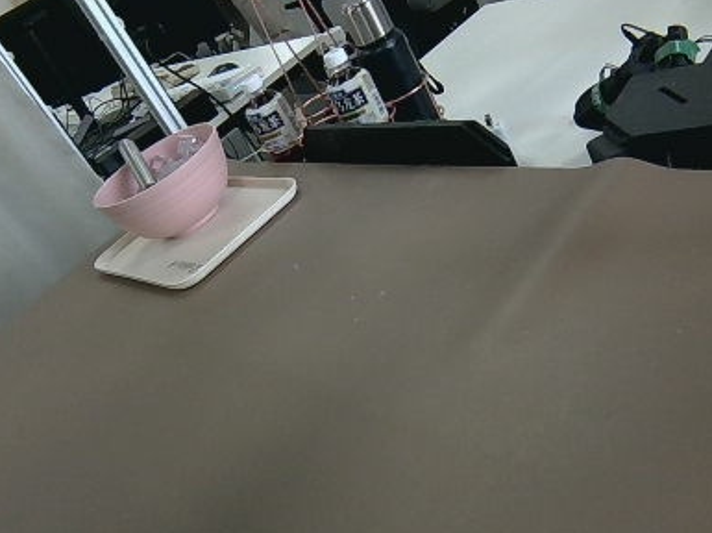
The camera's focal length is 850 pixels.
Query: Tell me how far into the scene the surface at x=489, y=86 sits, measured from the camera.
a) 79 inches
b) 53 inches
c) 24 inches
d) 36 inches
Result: b
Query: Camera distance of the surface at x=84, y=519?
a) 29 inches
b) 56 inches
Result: a
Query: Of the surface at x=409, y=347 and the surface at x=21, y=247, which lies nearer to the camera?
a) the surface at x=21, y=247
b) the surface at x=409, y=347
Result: b
